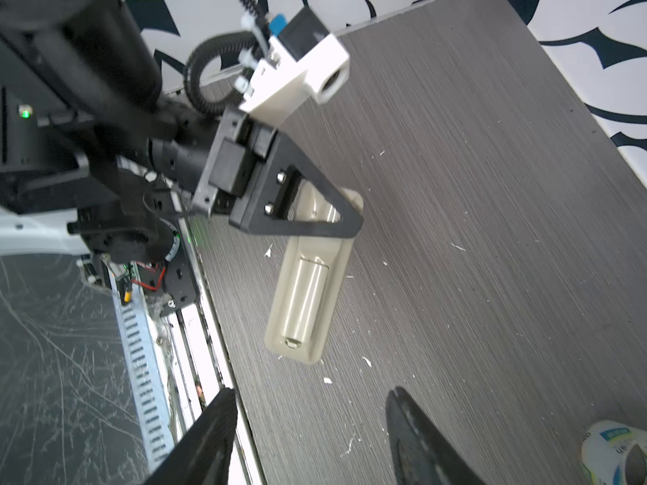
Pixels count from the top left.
Pixel 39,434 is at a depth of 33.6 cm.
Between pixel 613,289 and pixel 330,420, the more distant from the lens is pixel 613,289.
In this image, the depth of pixel 140,306 is roughly 38.4 cm.
The camera depth at pixel 106,460 is 33.2 cm.
The actual distance between pixel 613,289 and pixel 140,306 is close to 69.7 cm.
Pixel 126,74 has a depth from the camera of 15.2 cm.
The vector from pixel 519,323 to pixel 330,420 has a length of 29.9 cm.
The distance separating pixel 126,74 and pixel 106,460 is roughly 43.1 cm.
